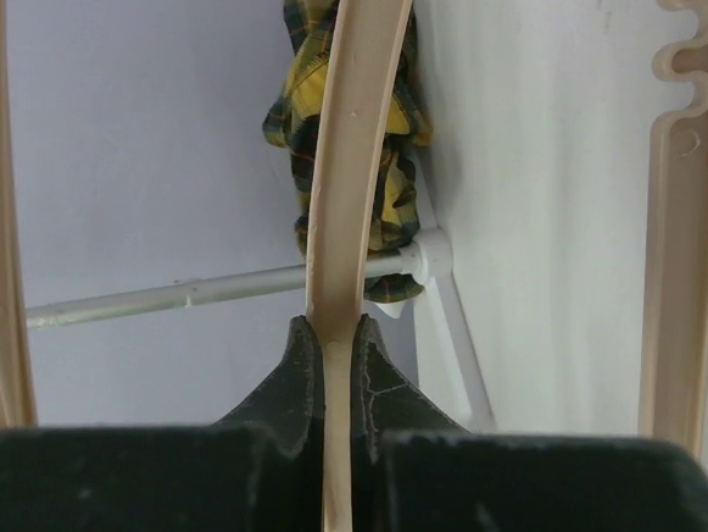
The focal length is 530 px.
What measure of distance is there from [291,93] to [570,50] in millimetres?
277

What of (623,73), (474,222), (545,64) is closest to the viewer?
(623,73)

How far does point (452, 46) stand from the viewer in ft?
1.523

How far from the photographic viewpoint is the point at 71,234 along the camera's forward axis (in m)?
0.618

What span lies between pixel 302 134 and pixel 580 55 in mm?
275

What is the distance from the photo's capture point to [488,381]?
49.2cm

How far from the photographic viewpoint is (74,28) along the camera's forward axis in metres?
0.580

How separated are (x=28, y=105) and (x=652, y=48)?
608mm

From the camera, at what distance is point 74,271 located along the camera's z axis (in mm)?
626

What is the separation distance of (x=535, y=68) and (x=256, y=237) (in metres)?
0.417

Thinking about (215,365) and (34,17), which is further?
(215,365)

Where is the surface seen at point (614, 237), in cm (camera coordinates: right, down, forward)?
(15.3, -1.7, 31.0)

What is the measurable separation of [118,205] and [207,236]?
0.110 meters

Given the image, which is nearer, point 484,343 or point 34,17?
point 484,343

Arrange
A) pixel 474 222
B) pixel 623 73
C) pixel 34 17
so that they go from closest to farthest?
pixel 623 73 → pixel 474 222 → pixel 34 17

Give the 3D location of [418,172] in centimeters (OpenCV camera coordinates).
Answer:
(6.9, -9.9, 56.4)

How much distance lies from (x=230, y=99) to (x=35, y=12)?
224 mm

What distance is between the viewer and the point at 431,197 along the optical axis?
55.1 cm

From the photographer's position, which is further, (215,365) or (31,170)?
(215,365)

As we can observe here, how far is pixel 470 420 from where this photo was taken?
0.494 metres

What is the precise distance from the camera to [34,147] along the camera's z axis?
1.935 feet

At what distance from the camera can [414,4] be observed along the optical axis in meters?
0.527

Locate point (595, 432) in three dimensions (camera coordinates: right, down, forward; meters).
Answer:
(0.161, 0.111, 0.352)
